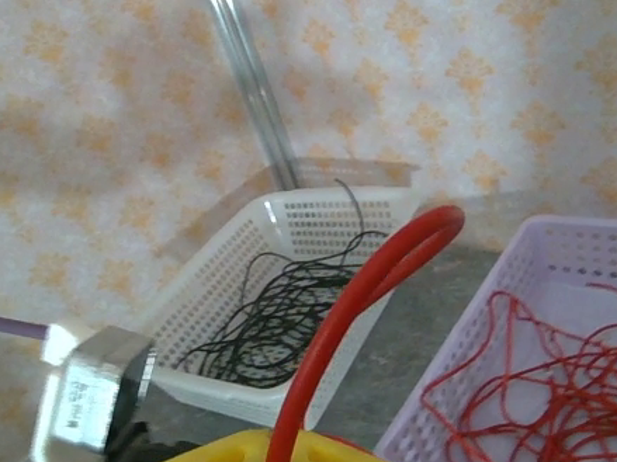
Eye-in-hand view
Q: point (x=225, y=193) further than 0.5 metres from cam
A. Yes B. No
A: A. Yes
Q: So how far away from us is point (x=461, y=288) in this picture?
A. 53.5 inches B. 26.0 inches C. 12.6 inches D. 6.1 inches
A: B. 26.0 inches
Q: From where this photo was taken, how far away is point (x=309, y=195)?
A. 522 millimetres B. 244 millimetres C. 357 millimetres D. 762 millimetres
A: D. 762 millimetres
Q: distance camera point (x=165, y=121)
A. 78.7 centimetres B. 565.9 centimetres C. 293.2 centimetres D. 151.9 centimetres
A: A. 78.7 centimetres
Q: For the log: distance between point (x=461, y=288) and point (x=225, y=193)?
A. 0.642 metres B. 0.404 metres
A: B. 0.404 metres
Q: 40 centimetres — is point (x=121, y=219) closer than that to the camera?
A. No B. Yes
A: A. No
